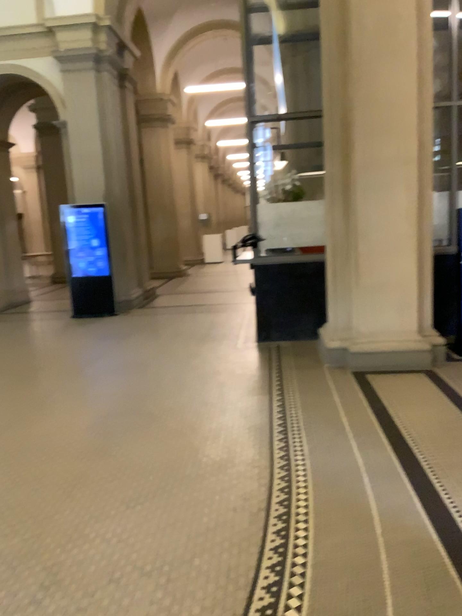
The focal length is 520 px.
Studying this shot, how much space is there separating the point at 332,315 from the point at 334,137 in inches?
63.7

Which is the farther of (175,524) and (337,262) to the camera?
(337,262)

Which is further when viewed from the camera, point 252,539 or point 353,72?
point 353,72

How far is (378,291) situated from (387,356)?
1.95 feet

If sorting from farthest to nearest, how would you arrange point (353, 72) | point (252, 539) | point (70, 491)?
point (353, 72), point (70, 491), point (252, 539)

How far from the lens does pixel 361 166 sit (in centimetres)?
451

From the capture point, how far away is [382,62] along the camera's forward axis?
438 cm

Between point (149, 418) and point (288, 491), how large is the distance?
143 centimetres

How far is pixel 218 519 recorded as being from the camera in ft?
8.06

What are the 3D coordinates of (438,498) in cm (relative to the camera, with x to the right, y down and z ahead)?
(101, 94, 252)

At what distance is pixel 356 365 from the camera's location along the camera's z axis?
4691 millimetres

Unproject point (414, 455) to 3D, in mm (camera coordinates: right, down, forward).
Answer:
(1056, 862, 2994)

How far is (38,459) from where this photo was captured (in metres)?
3.22

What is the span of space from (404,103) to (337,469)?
316 cm

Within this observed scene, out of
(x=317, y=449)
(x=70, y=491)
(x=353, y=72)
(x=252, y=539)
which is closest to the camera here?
(x=252, y=539)

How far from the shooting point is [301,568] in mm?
2096

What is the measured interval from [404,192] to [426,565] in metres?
3.27

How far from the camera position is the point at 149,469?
3.00 m

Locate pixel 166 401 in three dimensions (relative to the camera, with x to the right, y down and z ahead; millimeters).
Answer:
(-526, 763, 4113)

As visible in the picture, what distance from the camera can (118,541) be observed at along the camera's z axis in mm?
2340

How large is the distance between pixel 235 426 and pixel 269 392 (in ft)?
2.30

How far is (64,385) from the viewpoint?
15.3 ft

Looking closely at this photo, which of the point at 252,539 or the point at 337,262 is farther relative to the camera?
the point at 337,262
